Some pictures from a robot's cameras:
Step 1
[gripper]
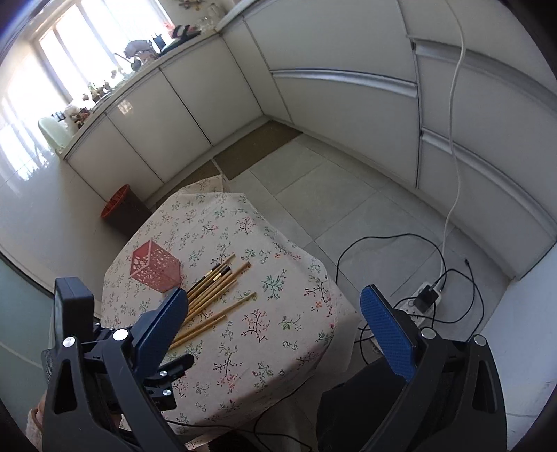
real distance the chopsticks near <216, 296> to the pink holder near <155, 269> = 5.6 inches.
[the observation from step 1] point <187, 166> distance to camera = 51.2 inches.
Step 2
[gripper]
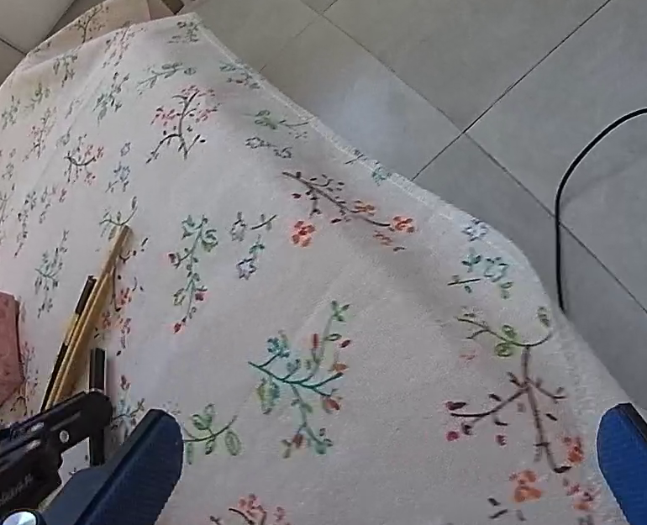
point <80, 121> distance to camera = 13.8 inches.
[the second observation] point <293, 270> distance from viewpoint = 7.8 inches.
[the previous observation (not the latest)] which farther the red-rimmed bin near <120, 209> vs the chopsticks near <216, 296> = The red-rimmed bin.
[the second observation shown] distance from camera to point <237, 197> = 8.9 inches.
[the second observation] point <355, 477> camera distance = 6.4 inches.
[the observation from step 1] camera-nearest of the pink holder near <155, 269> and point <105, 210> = The pink holder near <155, 269>.
